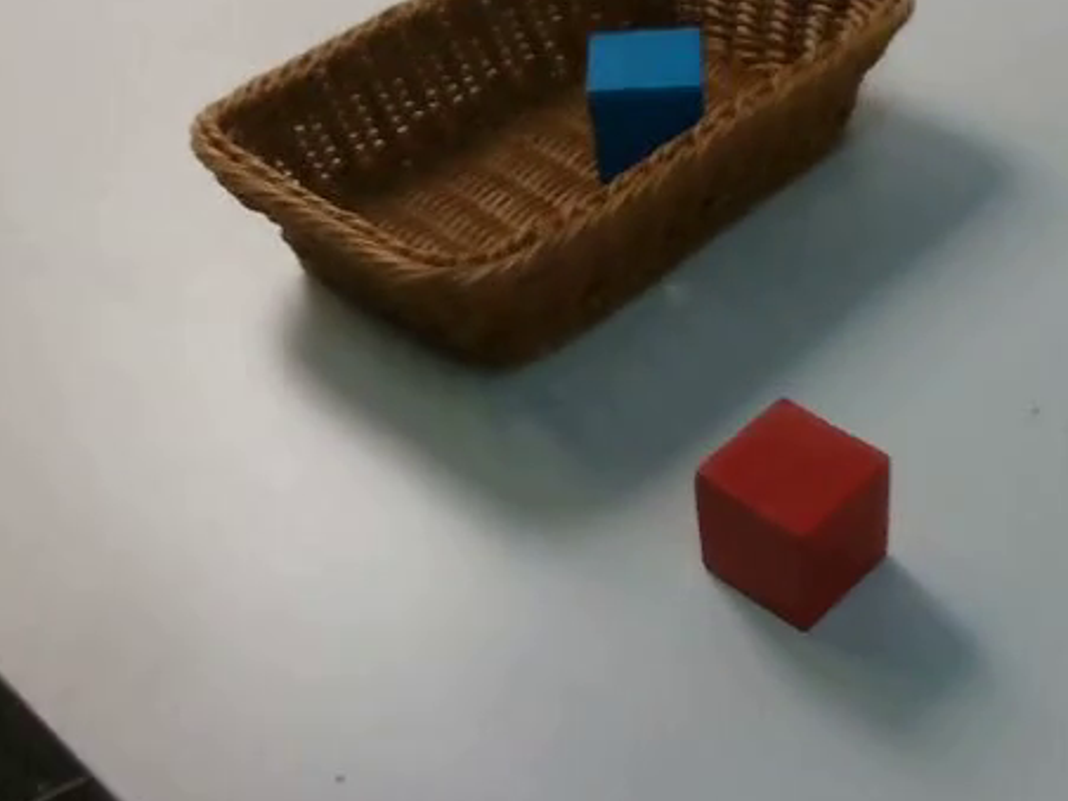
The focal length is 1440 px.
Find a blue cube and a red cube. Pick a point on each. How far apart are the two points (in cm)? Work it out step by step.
Blue cube: pixel (643, 88), depth: about 63.1 cm
Red cube: pixel (790, 497), depth: about 48.2 cm
Gap across the image: about 19.6 cm
Depth gap = 63.1 - 48.2 = 14.9 cm
Distance = sqrt(gap across the image^2 + depth gap^2) = sqrt(19.6^2 + 14.9^2) = 24.6 cm
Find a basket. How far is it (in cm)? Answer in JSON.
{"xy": [419, 154], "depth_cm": 70.2}
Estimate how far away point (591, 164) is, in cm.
69.3
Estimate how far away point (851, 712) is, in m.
0.486
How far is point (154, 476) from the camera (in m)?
0.584
